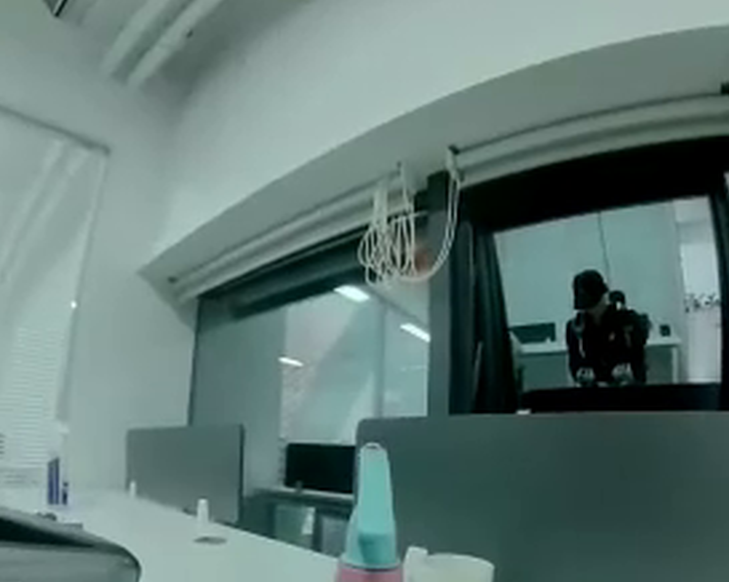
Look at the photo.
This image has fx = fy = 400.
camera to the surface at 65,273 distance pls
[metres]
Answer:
1.54 m
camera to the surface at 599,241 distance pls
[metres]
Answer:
1.32 m
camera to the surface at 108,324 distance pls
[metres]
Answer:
1.62 m
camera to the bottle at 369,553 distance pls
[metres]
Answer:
0.13 m
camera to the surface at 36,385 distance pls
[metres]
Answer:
1.31 m
